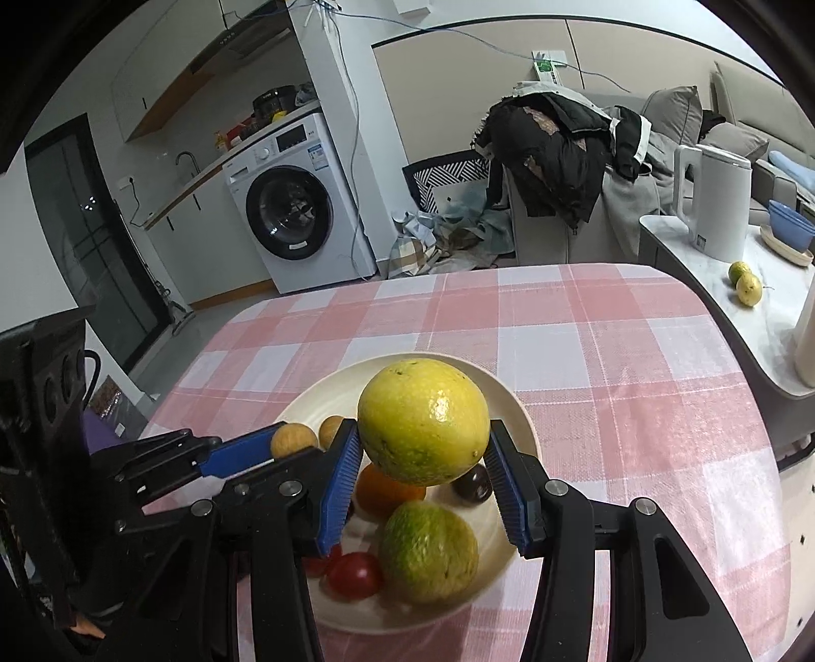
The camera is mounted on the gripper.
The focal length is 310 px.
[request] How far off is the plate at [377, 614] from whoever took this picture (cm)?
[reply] 12.3 cm.
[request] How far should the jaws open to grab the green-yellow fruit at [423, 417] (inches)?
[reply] 1.8 in.
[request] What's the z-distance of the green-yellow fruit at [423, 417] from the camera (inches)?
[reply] 4.0 in.
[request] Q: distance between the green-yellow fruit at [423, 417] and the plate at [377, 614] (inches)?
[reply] 4.9 in.
